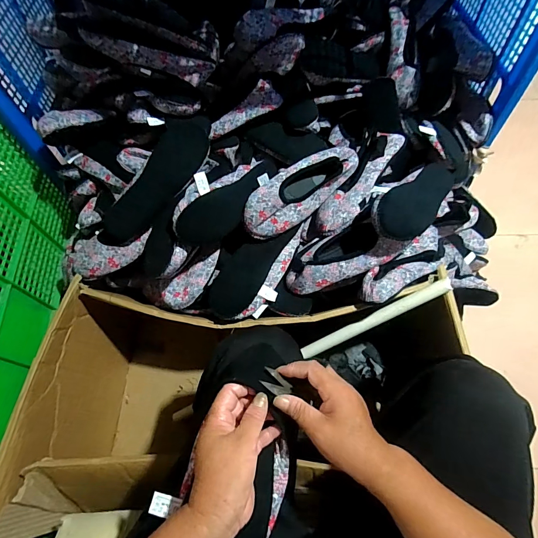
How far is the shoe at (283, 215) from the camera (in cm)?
64.7
